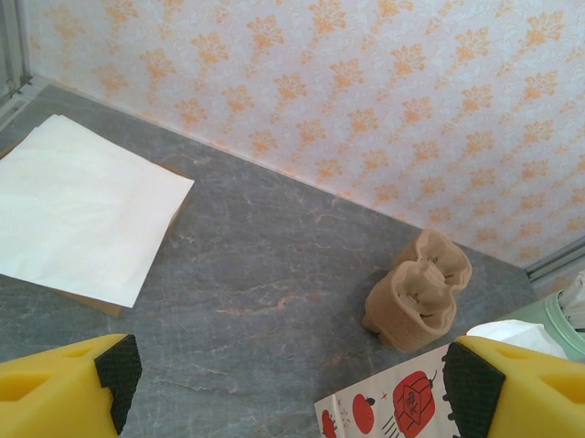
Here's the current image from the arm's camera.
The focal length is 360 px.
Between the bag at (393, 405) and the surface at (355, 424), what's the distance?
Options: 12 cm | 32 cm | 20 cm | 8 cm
8 cm

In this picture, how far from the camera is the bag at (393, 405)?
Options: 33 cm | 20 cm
33 cm

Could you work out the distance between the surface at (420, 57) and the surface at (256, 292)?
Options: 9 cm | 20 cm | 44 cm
44 cm

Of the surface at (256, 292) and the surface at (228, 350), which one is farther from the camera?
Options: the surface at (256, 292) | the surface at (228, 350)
the surface at (256, 292)

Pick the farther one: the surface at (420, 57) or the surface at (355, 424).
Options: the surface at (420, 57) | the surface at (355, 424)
the surface at (420, 57)

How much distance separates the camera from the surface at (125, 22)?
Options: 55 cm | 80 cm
55 cm

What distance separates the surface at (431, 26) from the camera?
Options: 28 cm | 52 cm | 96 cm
52 cm

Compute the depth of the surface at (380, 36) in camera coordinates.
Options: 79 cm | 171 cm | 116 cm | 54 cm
54 cm

